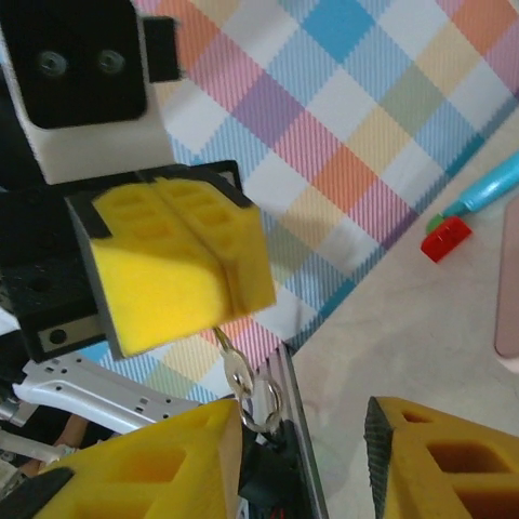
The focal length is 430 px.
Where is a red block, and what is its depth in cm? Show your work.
Location: (452, 231)
Edges: (426, 254), (463, 222)
Size in the image = √((463 − 426)² + (254 − 222)²) = 49 px
Actual size ≈ 6.2 cm
Depth = focal length × actual size / size in the image = 430 × 6.2 / 49 = 54.4 cm
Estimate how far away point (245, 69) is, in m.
0.668
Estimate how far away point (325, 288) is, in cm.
80.5
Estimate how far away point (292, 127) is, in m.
0.705
